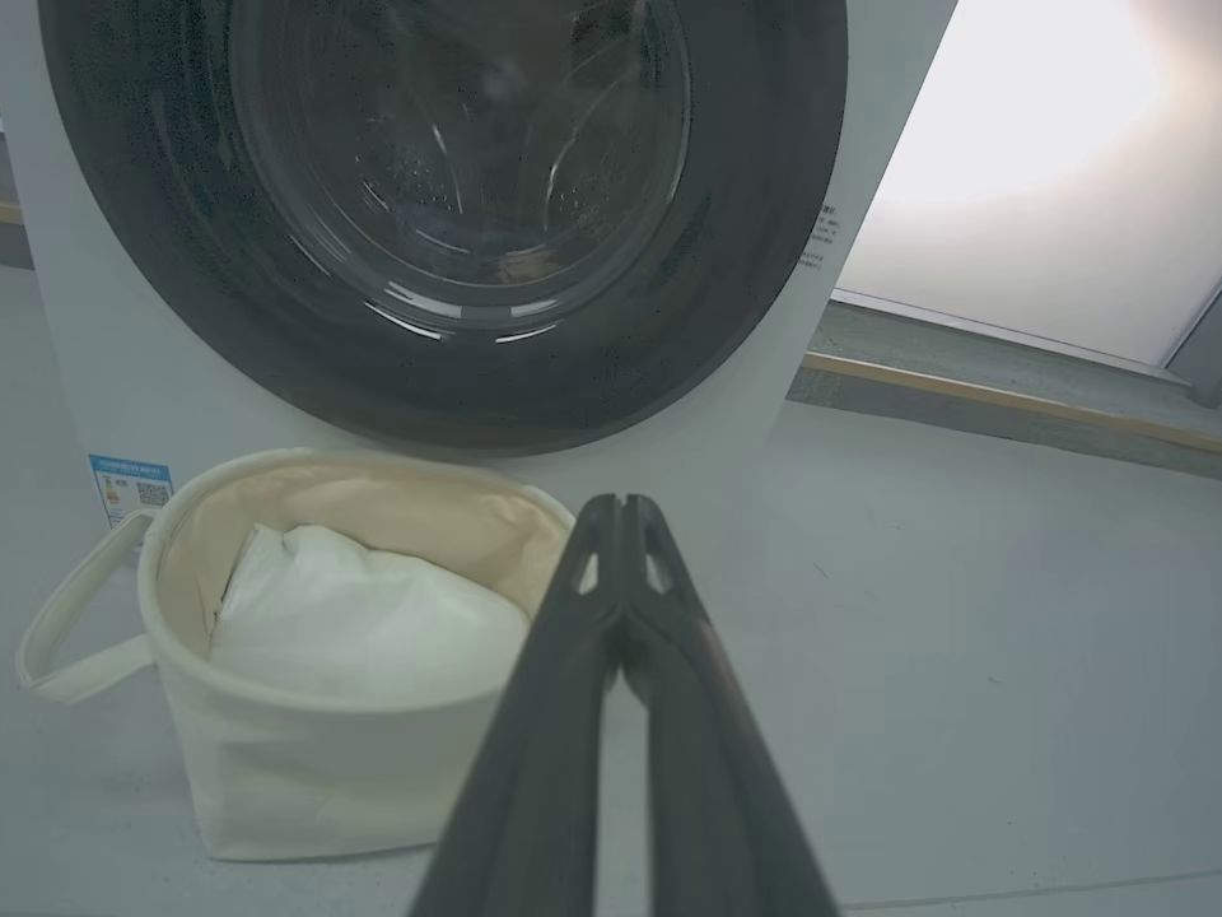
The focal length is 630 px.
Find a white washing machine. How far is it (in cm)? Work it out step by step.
Position in the image: (439, 227)
Edge pixels: (40, 279), (835, 279)
Span in the image = 835 - 40 = 795 px
Real span ≈ 60.1 cm
Depth = focal length · real span / span in the image = 630 · 60.1 / 795 = 47.6 cm
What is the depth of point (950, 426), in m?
1.402
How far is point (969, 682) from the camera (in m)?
0.773
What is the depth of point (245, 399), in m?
0.520
